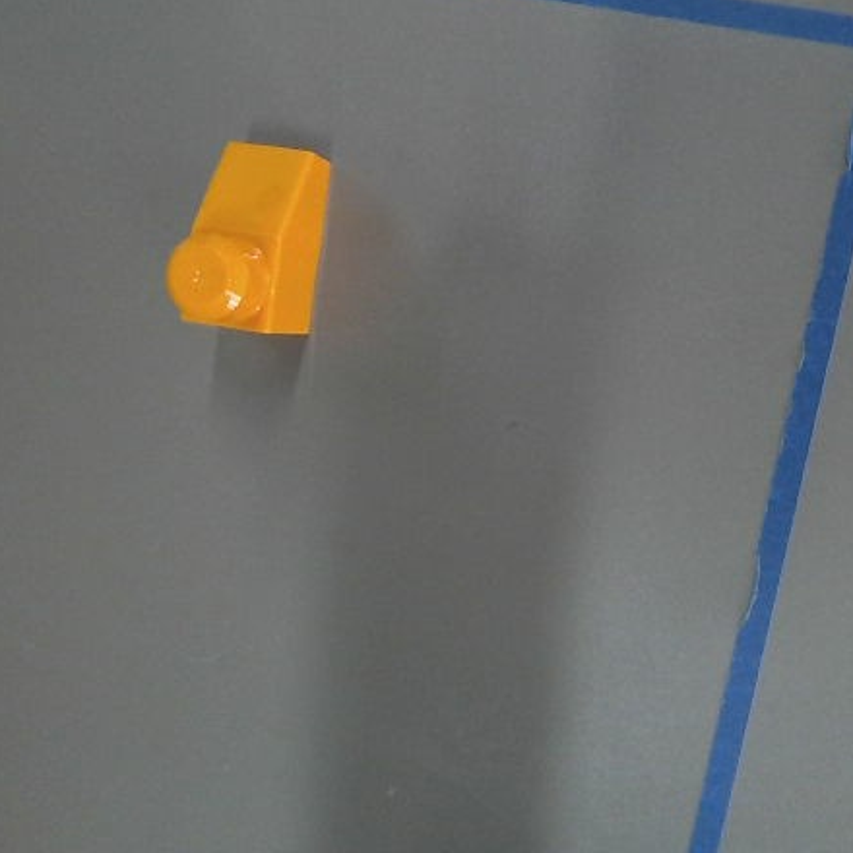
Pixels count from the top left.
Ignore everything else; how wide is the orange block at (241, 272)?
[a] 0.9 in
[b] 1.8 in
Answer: [b]
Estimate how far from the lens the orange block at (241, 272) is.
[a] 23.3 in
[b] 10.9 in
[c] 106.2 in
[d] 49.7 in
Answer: [b]
